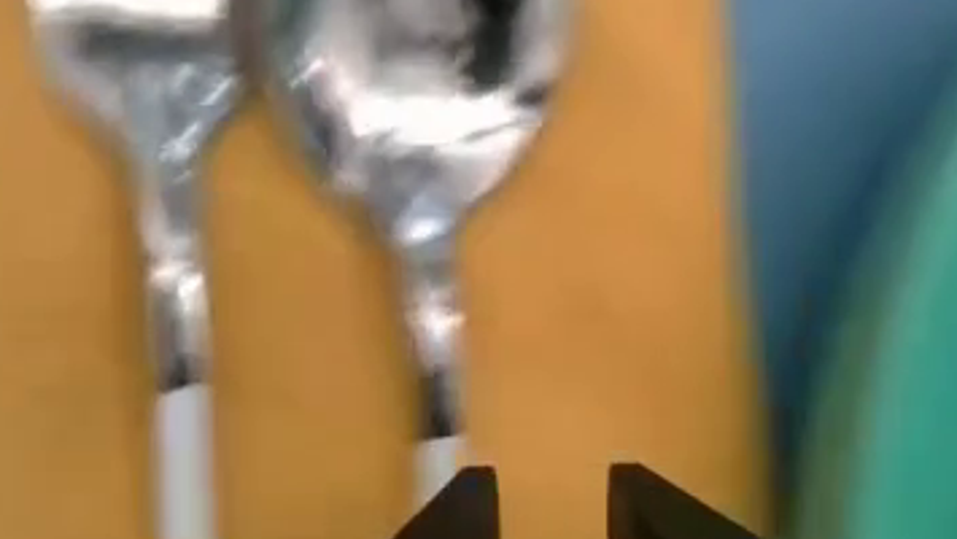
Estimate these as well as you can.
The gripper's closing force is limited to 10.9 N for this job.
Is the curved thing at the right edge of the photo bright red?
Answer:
No, it is green.
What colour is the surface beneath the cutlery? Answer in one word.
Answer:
Orange
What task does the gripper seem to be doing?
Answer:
Picking up or arranging cutlery
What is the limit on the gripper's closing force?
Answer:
10.9 N
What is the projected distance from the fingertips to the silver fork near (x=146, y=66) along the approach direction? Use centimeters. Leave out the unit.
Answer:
1.0
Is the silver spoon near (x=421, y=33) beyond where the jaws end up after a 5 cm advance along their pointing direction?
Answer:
no
